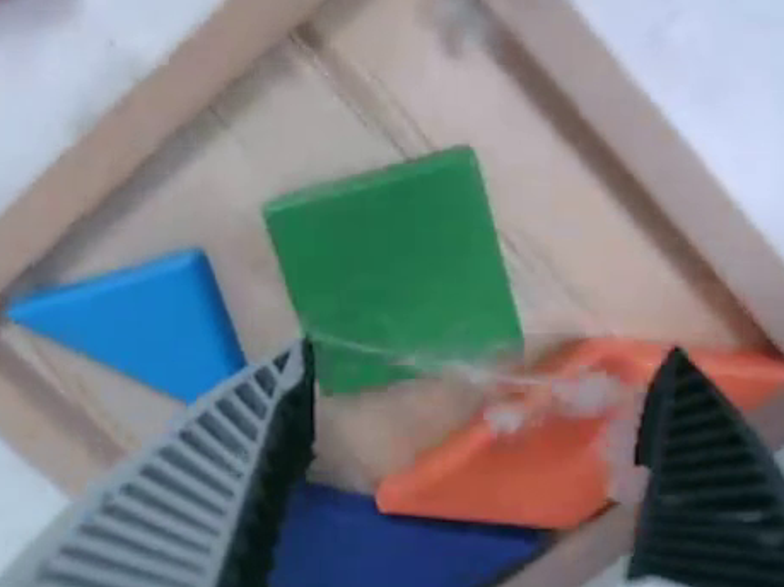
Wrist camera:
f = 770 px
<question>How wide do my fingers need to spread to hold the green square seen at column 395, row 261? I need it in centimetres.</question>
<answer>3.7 centimetres</answer>
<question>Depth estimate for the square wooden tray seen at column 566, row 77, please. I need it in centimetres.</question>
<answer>12.7 centimetres</answer>
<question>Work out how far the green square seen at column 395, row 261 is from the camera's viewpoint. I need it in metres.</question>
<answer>0.133 metres</answer>
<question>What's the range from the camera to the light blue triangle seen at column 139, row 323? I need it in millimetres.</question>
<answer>137 millimetres</answer>
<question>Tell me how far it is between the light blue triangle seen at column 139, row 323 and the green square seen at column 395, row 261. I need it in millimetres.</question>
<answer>47 millimetres</answer>
